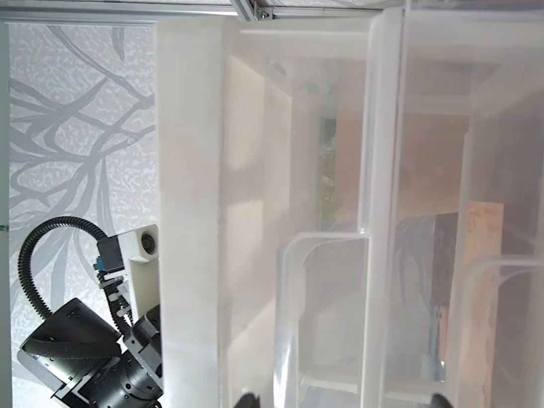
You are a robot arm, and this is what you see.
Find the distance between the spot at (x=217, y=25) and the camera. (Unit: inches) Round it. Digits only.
6
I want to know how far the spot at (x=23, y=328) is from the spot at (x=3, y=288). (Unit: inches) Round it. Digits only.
4
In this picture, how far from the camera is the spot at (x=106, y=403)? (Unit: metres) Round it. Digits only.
0.35
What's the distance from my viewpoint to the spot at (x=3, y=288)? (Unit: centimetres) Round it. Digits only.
88
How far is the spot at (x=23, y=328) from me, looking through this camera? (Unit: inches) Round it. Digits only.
35
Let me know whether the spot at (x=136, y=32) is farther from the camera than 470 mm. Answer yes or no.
Yes.
